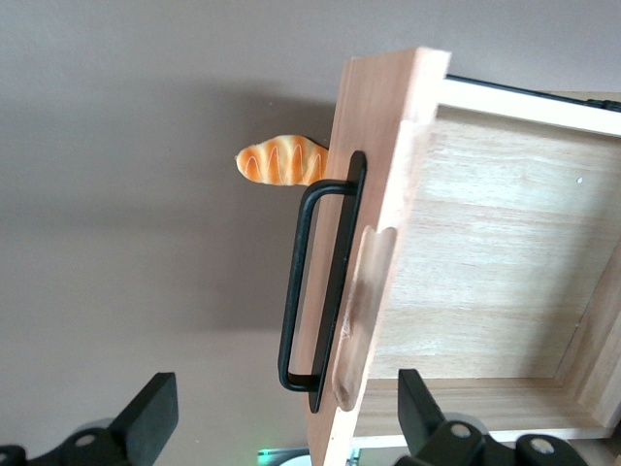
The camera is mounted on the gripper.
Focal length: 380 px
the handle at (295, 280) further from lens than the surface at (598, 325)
no
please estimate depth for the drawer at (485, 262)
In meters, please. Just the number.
0.347
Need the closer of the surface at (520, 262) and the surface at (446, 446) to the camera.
surface at (446, 446)
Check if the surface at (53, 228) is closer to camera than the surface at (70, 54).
no
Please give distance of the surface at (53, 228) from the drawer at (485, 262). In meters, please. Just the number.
0.504
